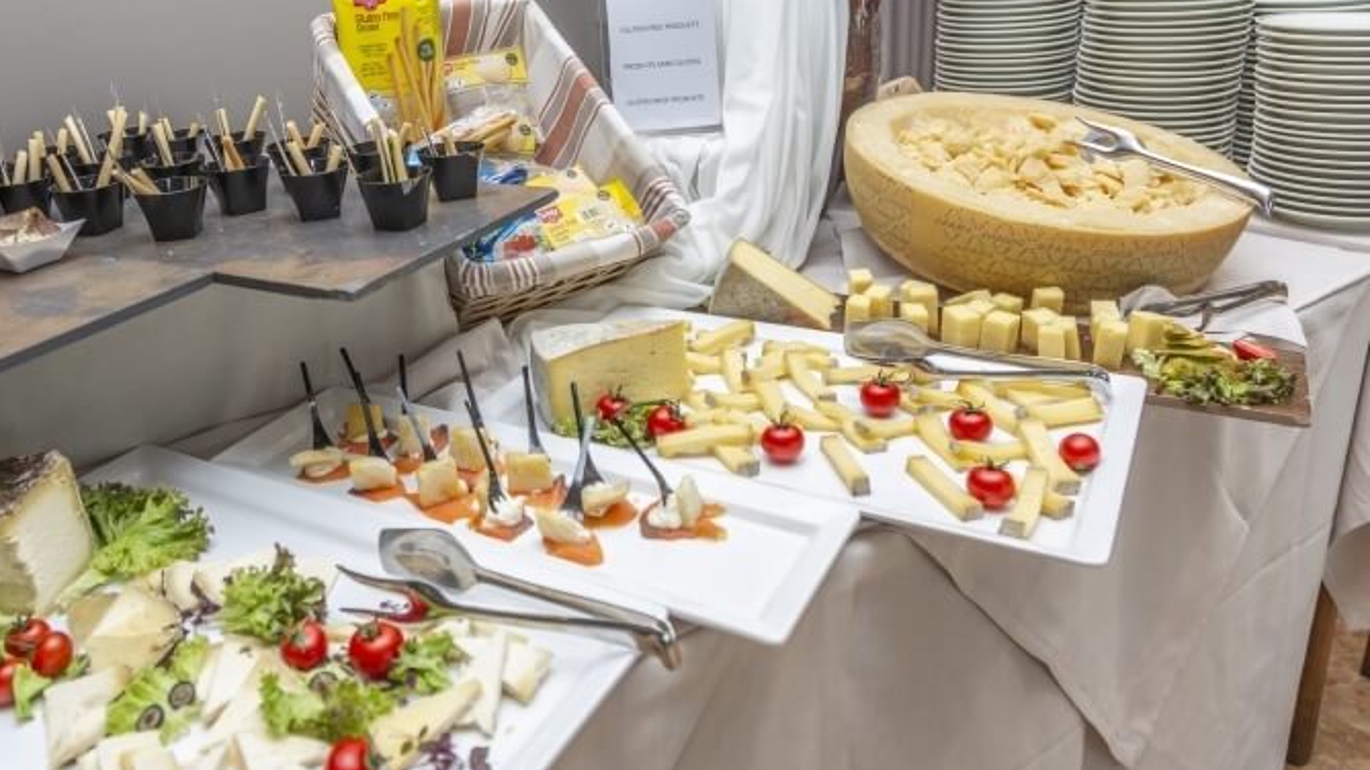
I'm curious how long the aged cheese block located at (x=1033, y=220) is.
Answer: 0.43 m
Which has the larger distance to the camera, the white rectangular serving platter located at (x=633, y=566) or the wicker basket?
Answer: the wicker basket
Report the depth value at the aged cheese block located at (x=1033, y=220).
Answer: 1.41 m
